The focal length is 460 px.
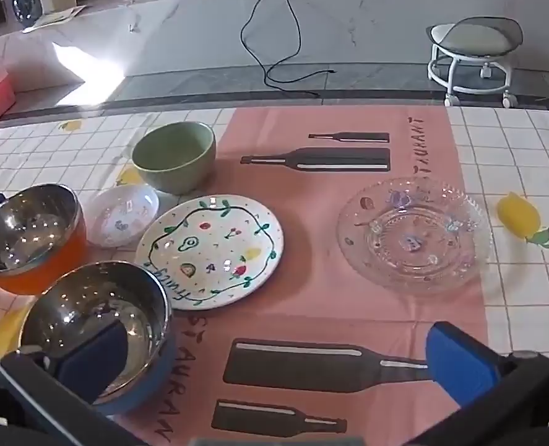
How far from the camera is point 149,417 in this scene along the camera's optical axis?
0.326 m

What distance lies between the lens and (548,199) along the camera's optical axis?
43.0 cm

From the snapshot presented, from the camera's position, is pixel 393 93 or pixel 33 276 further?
pixel 393 93

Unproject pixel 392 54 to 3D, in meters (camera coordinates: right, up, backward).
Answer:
(0.402, 0.572, -1.475)

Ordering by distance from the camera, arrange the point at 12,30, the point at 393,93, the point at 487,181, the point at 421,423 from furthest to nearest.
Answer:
the point at 12,30 → the point at 393,93 → the point at 487,181 → the point at 421,423

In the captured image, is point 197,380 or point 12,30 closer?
point 197,380

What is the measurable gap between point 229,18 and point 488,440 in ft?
5.311

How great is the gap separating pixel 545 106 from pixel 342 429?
132.2 centimetres

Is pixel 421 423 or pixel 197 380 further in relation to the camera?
pixel 197 380

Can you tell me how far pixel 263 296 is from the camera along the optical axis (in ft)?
1.307

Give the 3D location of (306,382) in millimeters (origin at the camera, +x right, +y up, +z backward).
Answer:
(23, -119, -334)

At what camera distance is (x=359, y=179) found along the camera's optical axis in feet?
1.608

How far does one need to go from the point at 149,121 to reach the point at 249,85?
0.934 meters

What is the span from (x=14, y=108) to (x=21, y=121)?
0.166 metres

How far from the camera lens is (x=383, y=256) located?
41.0 cm

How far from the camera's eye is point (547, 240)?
0.394 metres

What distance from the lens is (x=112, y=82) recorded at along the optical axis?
1.715 m

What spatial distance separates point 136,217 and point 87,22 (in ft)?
4.729

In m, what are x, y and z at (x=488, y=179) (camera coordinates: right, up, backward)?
(0.231, 0.046, -0.464)

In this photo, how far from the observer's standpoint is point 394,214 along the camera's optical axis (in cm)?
44.5

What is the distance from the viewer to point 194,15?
4.927 feet

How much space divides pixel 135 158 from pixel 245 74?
46.58 inches

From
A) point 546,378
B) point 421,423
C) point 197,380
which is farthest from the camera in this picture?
point 197,380
